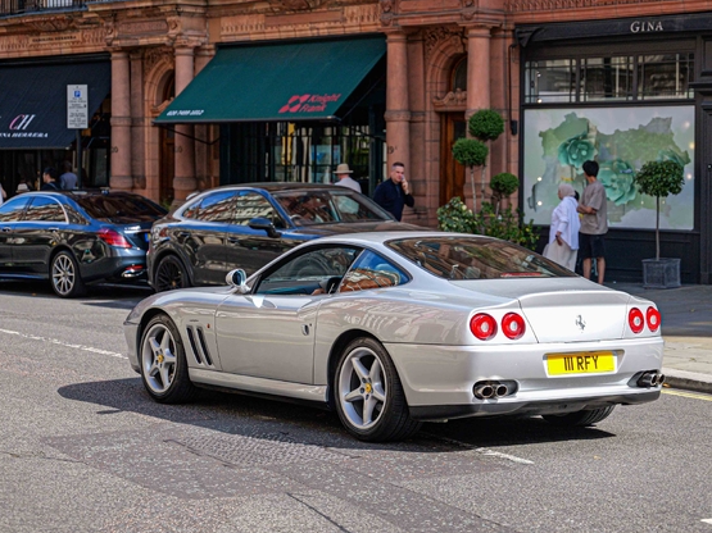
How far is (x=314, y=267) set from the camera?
9.80 metres

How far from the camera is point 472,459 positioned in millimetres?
8358

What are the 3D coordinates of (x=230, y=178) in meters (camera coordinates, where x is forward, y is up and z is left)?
(30.31, 1.93, 2.76)

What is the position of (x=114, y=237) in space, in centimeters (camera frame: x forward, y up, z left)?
(1998, 42, 349)

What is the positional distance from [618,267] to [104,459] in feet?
48.3

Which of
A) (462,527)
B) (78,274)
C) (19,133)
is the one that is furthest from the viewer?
(19,133)

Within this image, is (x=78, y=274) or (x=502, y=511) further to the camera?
(x=78, y=274)

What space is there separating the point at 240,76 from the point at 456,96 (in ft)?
18.2

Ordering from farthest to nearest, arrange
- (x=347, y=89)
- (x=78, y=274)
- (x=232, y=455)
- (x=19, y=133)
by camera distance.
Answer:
(x=19, y=133), (x=347, y=89), (x=78, y=274), (x=232, y=455)

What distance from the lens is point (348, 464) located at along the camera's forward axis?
816cm

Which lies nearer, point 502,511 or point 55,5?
point 502,511

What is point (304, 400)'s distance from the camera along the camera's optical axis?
929 cm

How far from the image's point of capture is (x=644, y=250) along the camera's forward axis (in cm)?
2166

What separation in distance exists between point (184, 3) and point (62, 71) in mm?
5782

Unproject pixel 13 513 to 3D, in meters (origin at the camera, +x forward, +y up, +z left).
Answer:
(7.02, -1.25, 1.74)

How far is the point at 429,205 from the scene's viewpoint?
83.4 feet

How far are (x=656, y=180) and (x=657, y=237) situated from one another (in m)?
0.85

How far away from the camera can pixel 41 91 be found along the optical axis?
33894 millimetres

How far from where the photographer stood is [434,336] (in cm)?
838

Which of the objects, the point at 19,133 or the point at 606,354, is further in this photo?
the point at 19,133

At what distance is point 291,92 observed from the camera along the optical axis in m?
26.6

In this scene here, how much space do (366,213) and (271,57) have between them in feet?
39.1

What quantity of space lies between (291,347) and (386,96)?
16627mm
